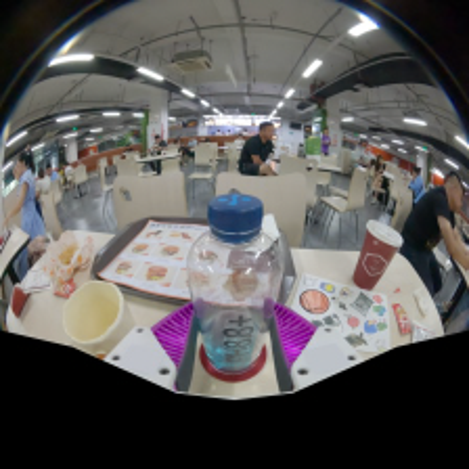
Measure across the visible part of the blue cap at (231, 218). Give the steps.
Actual size ~ 2.5 cm
Edges: (208, 218), (260, 218)
Size in pixels = 260 - 208 = 52 px
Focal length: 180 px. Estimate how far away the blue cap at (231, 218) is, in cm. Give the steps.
Depth = focal length * actual size / size in pixels = 180 * 2.5 / 52 = 8.7 cm
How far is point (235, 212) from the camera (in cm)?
8.2
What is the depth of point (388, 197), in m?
2.80
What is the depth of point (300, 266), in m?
0.37
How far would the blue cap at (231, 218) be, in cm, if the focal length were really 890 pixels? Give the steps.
Depth = focal length * actual size / size in pixels = 890 * 2.5 / 52 = 42.8 cm
